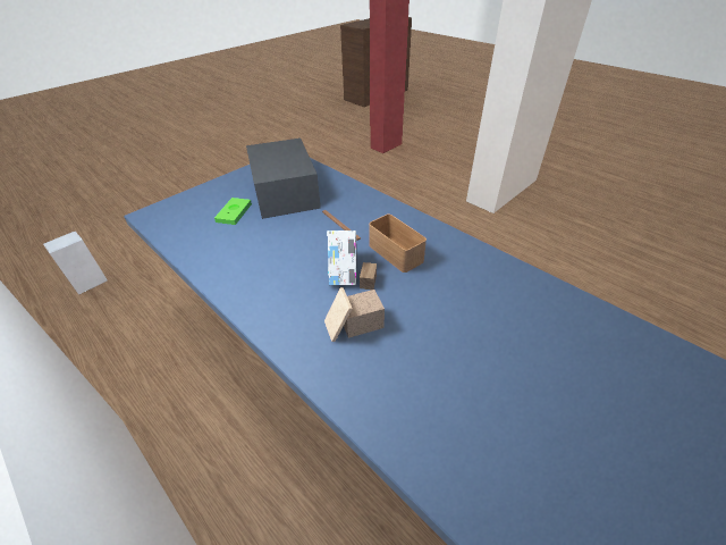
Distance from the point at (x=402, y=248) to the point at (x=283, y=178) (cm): 33.7
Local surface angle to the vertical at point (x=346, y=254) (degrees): 34
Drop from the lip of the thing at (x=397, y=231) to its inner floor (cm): 5.7
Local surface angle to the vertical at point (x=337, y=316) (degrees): 25
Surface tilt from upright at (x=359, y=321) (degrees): 1
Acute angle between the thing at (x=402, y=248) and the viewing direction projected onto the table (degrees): 37
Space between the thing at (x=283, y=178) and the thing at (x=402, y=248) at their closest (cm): 18.9
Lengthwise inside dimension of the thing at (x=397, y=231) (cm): 11.7
